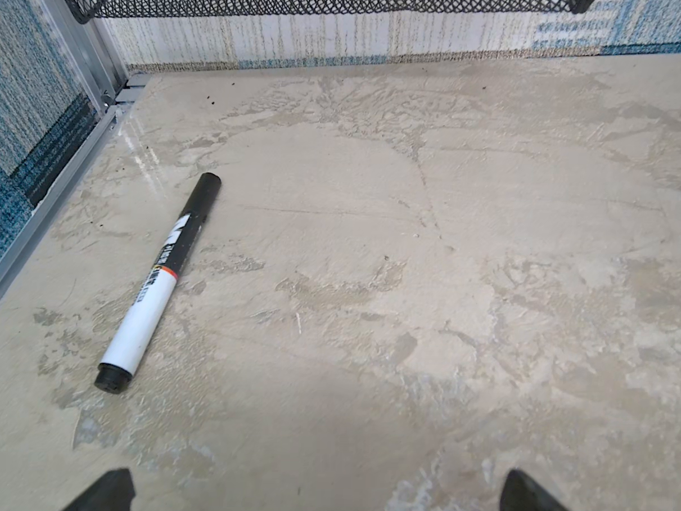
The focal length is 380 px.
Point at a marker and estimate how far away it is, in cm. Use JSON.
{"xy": [126, 348], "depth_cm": 18.7}
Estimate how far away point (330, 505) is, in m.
0.153
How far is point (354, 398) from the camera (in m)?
0.177
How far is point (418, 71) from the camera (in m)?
0.342
